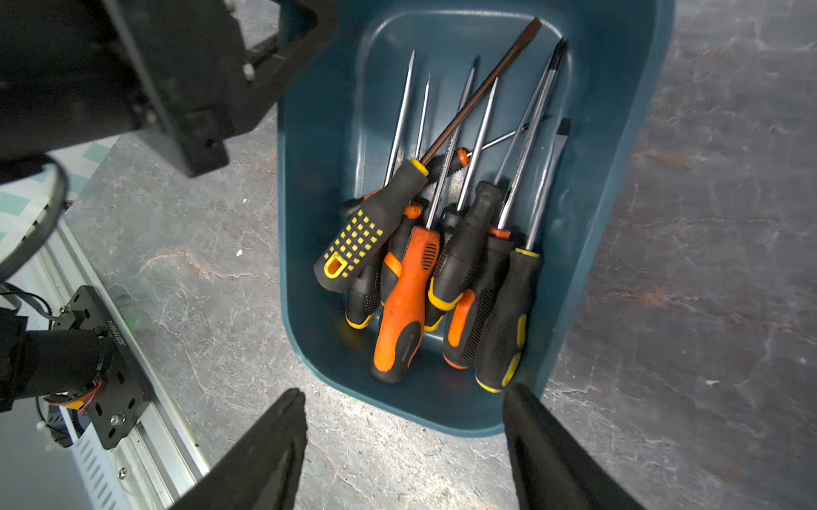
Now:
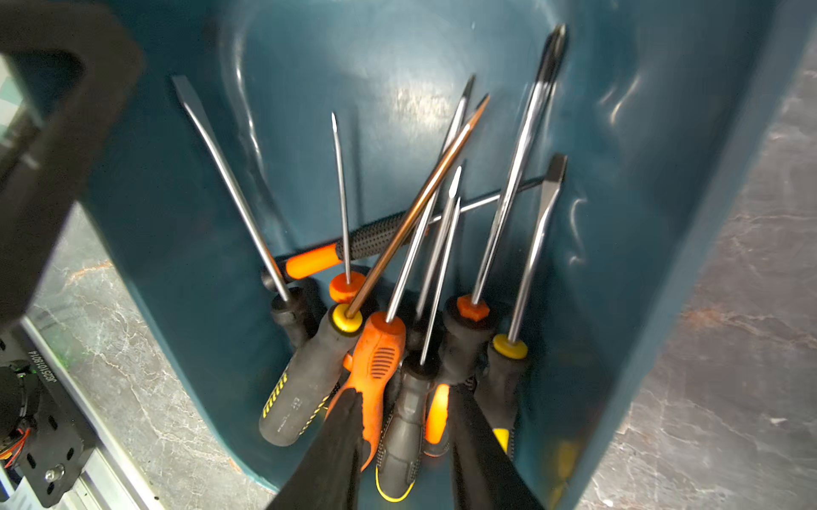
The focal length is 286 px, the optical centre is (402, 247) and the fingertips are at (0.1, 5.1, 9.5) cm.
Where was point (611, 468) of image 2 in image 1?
[575, 421]
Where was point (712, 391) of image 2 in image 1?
[658, 357]
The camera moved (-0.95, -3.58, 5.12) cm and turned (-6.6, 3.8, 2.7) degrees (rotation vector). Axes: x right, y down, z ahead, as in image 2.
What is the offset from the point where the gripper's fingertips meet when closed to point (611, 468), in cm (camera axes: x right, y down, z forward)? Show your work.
Same point in image 1: (575, 421)
Lens distortion: small
Corrected for the turn = (575, 421) rotated by (6.6, -3.8, -2.7) degrees = (548, 366)
Parallax in y = 366 - 468 = -102 px
Pixels from centre = 366 - 247 = 119 px
Depth = (focal length · move down - pixels from centre · move ahead) / parallax = (286 · (-3.58) - 119 · 5.12) / (-102) = (-1023.88 - 609.28) / (-102) = -1633.16 / (-102) = 16.0 cm
Right of the camera ≈ 11.7 cm
Down from the camera ≈ 11.6 cm
Offset = (right, down, depth) - fingertips = (11.7, 11.6, 16.0) - (0.1, 5.1, 9.5) = (11.6, 6.5, 6.5) cm
Between the fingers? no
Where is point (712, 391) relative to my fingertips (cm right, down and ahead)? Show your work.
Same point in image 1: (658, 357)
Lens distortion: small
Corrected for the turn = (658, 357) rotated by (6.6, -3.8, -2.7) degrees = (622, 305)
Parallax in x = 622 - 712 = -90 px
Pixels from centre = 622 - 402 = 220 px
Depth = (focal length · move right - pixels from centre · move ahead) / parallax = (286 · (-0.95) - 220 · 5.12) / (-90) = (-271.7 - 1126.4) / (-90) = -1398.1 / (-90) = 15.5 cm
Right of the camera ≈ 16.9 cm
Down from the camera ≈ 7.4 cm
Offset = (right, down, depth) - fingertips = (16.9, 7.4, 15.5) - (0.1, 5.1, 9.5) = (16.8, 2.3, 6.0) cm
Between the fingers? no
